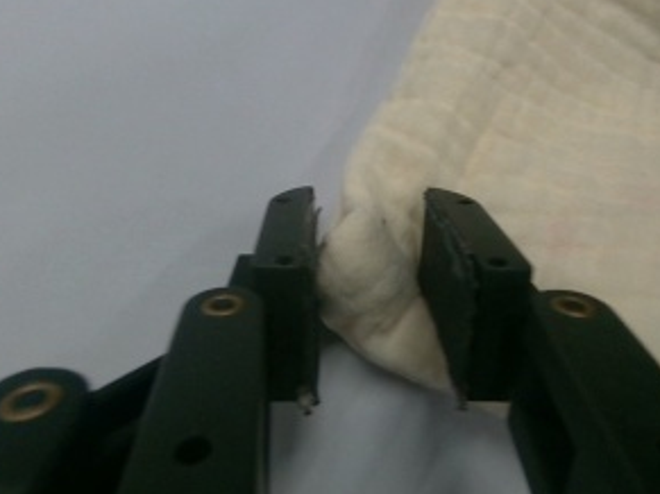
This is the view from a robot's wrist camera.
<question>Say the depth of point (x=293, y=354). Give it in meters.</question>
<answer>roughly 0.080 meters</answer>
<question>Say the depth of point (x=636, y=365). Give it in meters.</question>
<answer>roughly 0.061 meters</answer>
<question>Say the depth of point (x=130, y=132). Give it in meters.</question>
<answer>roughly 0.125 meters</answer>
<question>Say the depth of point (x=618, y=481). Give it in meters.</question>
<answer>roughly 0.048 meters</answer>
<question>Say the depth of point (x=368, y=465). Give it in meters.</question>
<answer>roughly 0.103 meters</answer>
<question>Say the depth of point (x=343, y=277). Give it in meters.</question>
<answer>roughly 0.095 meters</answer>
